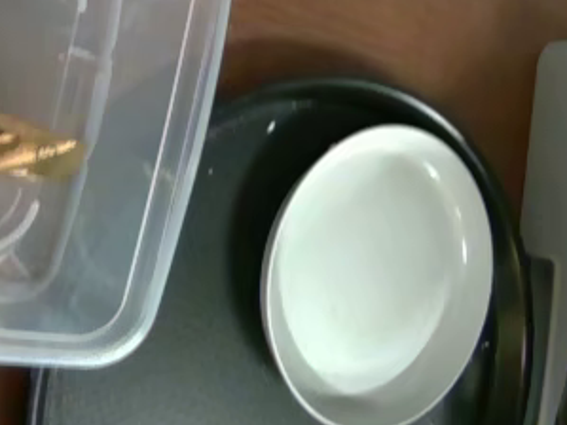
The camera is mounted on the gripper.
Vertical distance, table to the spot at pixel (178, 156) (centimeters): 10.4
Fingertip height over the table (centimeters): 21.6
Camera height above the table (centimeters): 29.6
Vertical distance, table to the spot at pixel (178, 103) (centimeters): 9.9
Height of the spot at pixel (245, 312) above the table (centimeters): 0.0
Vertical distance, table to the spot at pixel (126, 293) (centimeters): 10.1
